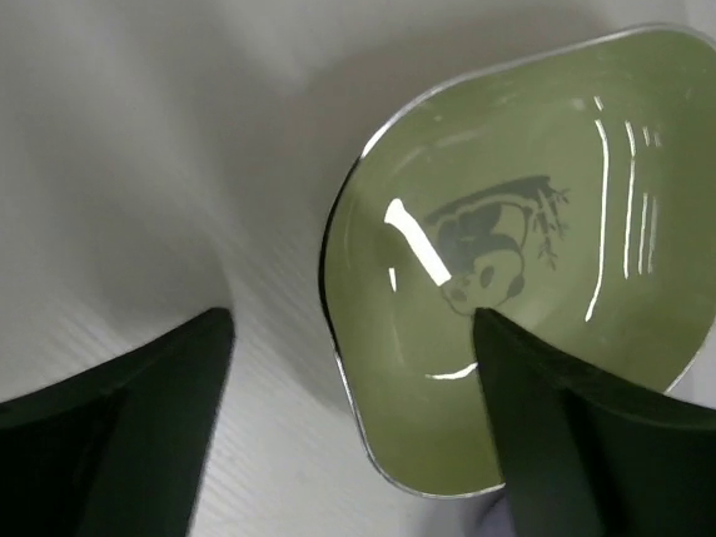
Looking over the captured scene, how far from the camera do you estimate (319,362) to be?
17.2cm

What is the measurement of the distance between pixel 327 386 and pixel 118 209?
0.09m

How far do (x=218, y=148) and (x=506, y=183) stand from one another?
93 millimetres

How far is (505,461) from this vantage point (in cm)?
11.7

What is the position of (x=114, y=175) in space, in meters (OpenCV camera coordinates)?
(-0.063, -0.024, 0.128)

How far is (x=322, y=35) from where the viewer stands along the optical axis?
0.429 ft

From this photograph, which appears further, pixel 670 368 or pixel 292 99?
pixel 670 368

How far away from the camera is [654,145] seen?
160mm

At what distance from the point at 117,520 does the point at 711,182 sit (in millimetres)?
190

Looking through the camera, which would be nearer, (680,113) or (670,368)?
(680,113)

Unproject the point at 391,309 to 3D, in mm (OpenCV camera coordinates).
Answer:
(12, 14, 171)

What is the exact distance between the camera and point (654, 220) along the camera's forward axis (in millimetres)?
176

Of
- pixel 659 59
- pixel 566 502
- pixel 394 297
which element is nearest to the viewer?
pixel 566 502

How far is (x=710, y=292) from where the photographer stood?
0.18 metres

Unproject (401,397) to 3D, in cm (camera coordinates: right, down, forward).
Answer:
(1.7, 4.9, 18.8)

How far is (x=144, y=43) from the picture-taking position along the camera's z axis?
0.12 meters

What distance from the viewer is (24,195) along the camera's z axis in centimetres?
12.3

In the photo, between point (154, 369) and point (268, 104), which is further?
point (268, 104)

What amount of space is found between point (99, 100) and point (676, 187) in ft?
0.59

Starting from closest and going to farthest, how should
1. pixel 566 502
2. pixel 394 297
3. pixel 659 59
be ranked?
pixel 566 502
pixel 659 59
pixel 394 297

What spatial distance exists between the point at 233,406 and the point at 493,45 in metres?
0.14

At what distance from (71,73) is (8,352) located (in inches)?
3.06

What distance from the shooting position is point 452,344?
0.19m
